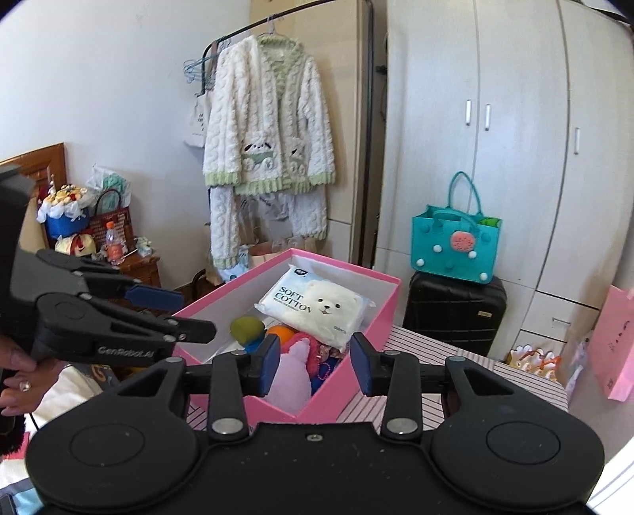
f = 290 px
Compute the norm of the vector from point 259,361 to point 463,208.
A: 107.2 cm
B: 210.0 cm
Answer:
A
Camera-to-point 97,98 range?
A: 264.4 cm
B: 152.6 cm
C: 50.8 cm
D: 88.1 cm
Answer:
D
Given point 494,487 and point 259,361, return the one farther from the camera.
A: point 494,487
B: point 259,361
Answer:
B
Of point 244,330 and point 303,182, which one is farther from the camera?
A: point 303,182
B: point 244,330
Answer:
A
Less than 200 cm between the lens and point 395,35?
A: Yes
B: No
Answer:
A
If you measured straight from point 494,487 to point 395,35 with a ruler, what would you get?
A: 82.2 cm
B: 125.9 cm
C: 192.9 cm
Answer:
B
Say how far point 244,330 is from point 303,182.
A: 34.4 cm
B: 89.7 cm
C: 144.9 cm
D: 55.5 cm
Answer:
B
depth of point 463,208
A: 182.9 cm
B: 96.8 cm
C: 345.5 cm
D: 51.2 cm
Answer:
B
